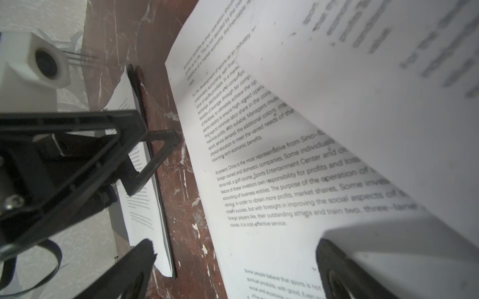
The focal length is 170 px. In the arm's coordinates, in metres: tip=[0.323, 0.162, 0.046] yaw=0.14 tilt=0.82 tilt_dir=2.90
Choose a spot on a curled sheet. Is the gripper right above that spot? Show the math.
Curled sheet: at (375, 103)
Where the gripper would land: (267, 219)
Offset right in the image ≈ 0.050 m
Offset up in the image ≈ 0.072 m
Image right, in the arm's axes = (cos(yaw), sin(yaw)) = (cos(0.14), sin(0.14)) = (0.990, 0.140)
Image up, in the arm's axes = (-sin(yaw), cos(yaw)) = (-0.140, 0.990)
Move = offset right * image right + offset up * image up = 0.050 * (0.990, 0.140) + 0.072 * (-0.140, 0.990) = (0.039, 0.078) m
Goal = tip + move = (0.323, 0.162) + (0.039, 0.078) = (0.362, 0.240) m
Distance to move = sqrt(0.039^2 + 0.078^2) = 0.087 m
Lined up (within 0.02 m)? 0.087 >= 0.02, so no
